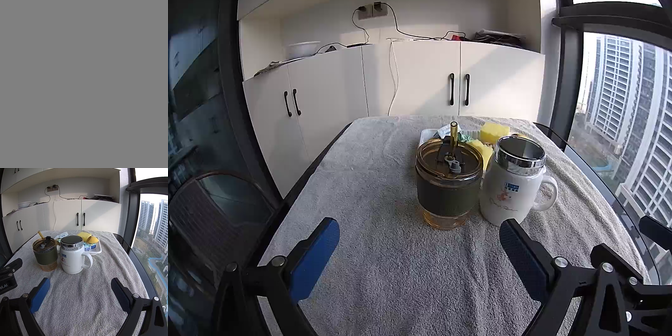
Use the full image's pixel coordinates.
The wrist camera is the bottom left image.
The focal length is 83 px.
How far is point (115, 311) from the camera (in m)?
0.17
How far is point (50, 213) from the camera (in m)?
0.71
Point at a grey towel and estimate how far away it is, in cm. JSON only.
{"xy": [80, 297], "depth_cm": 22.0}
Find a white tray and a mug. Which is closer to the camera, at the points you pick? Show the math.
White tray: at (98, 252), depth ~ 35.9 cm
Mug: at (72, 256), depth ~ 25.4 cm
Comparison: 25.4 < 35.9
Closer to the camera: mug
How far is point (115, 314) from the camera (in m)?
0.17
